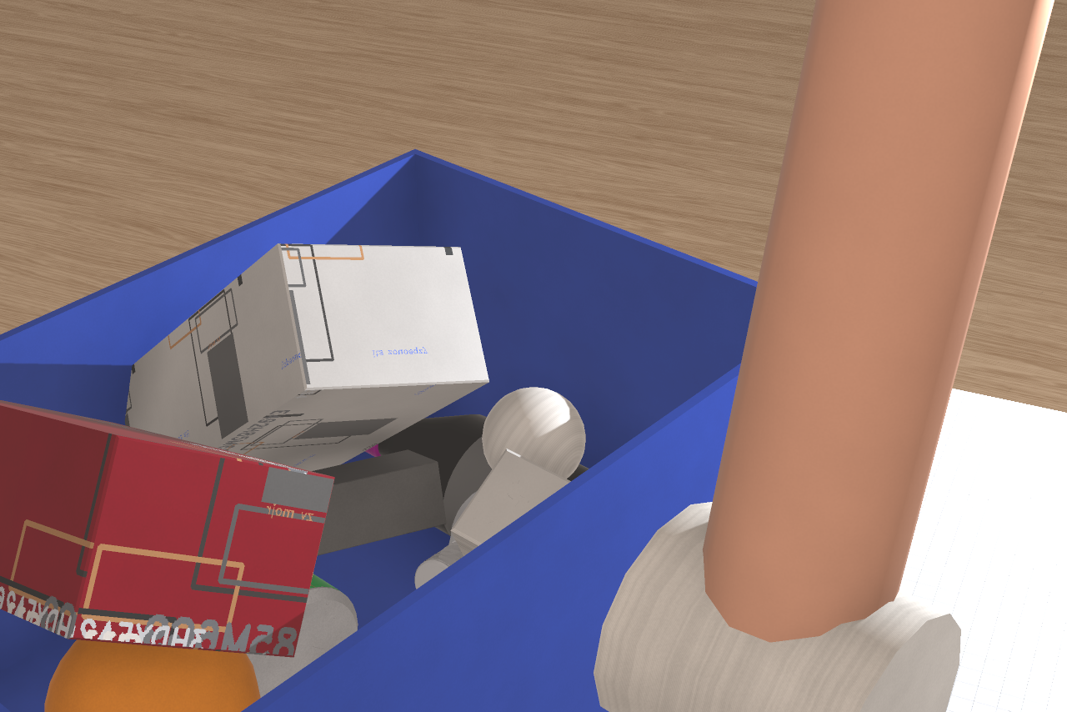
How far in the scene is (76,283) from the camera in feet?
7.707

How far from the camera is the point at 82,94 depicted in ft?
9.735

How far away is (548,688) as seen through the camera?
61.7cm

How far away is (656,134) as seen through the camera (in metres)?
2.788

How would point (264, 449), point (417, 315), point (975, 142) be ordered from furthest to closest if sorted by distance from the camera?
point (264, 449), point (417, 315), point (975, 142)

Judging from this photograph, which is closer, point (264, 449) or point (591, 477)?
point (591, 477)

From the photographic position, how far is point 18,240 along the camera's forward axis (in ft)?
8.093

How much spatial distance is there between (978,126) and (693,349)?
1.106 feet

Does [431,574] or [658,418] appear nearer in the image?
[431,574]

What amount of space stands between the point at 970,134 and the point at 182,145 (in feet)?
8.135

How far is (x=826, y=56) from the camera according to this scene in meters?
0.430

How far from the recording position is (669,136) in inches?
109.50

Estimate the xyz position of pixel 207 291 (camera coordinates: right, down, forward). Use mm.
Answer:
(-157, -31, 753)

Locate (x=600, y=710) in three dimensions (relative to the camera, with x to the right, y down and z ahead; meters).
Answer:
(0.028, 0.149, 0.657)

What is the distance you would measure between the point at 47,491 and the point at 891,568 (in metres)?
0.277

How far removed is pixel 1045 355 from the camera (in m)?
2.152

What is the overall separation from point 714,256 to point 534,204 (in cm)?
164.4
